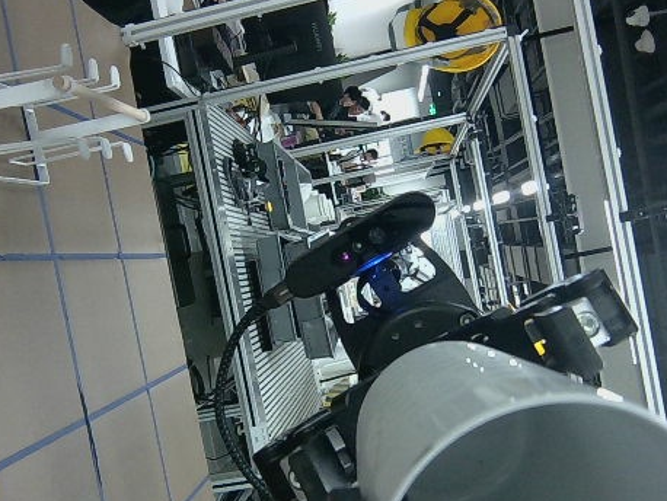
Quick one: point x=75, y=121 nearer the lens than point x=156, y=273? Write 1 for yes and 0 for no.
1

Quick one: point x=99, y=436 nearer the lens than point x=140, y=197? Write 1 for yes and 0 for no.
1

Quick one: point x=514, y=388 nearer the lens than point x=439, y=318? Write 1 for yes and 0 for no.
1

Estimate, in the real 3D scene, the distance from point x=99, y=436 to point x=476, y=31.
around 165.1 centimetres

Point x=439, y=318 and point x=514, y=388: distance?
around 17.2 centimetres

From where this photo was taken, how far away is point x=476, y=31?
around 209.6 centimetres

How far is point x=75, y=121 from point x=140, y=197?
around 27.5 centimetres

